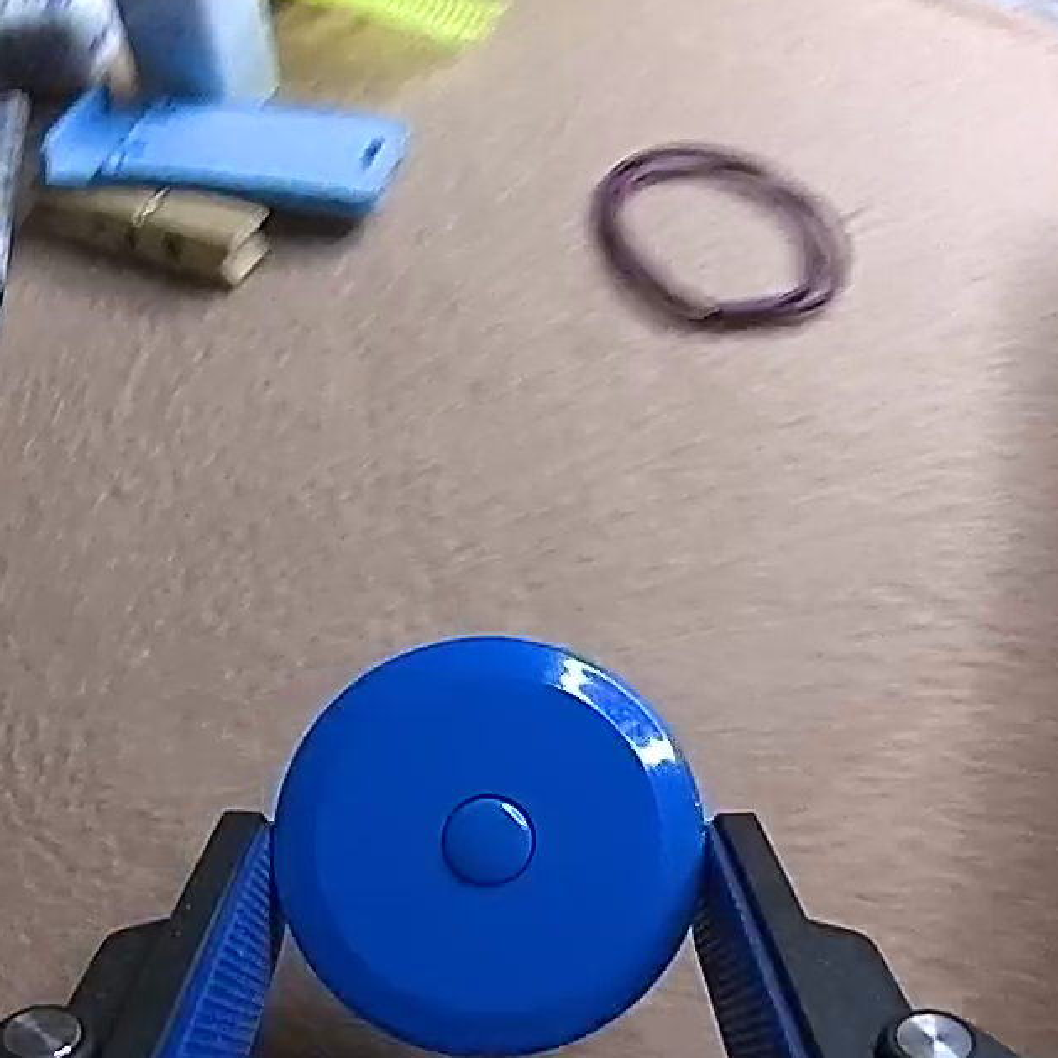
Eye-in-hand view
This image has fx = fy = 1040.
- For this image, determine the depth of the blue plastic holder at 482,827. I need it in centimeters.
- approx. 11.2cm
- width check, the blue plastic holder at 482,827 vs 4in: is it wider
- no
